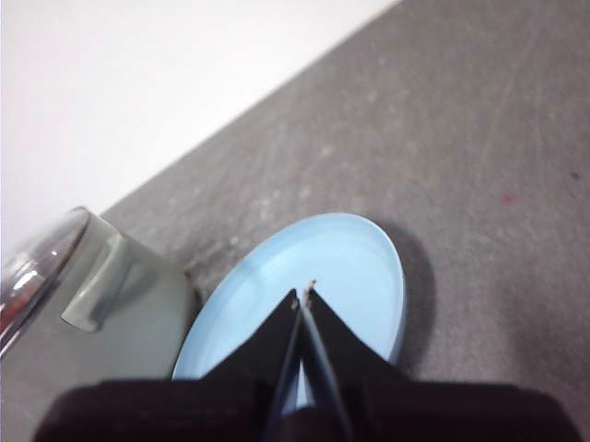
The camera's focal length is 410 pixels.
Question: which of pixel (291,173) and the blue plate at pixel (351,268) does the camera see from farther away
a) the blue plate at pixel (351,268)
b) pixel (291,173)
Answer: b) pixel (291,173)

